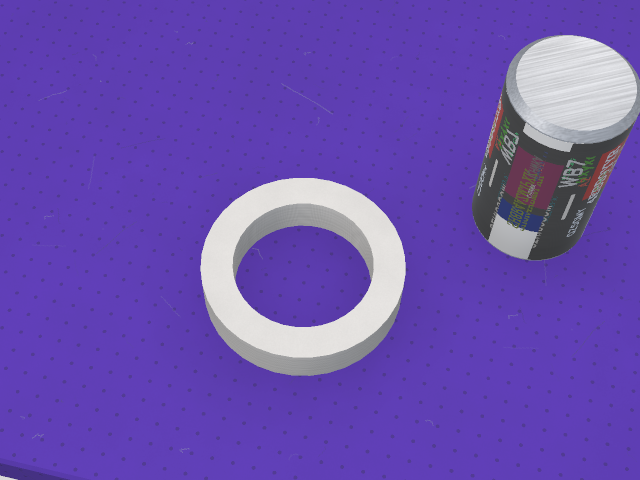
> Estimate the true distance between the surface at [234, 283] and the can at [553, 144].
approximately 18.0 cm
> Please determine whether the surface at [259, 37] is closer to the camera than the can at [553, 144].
no
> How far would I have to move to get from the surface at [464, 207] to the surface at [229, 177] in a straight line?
approximately 13.9 cm
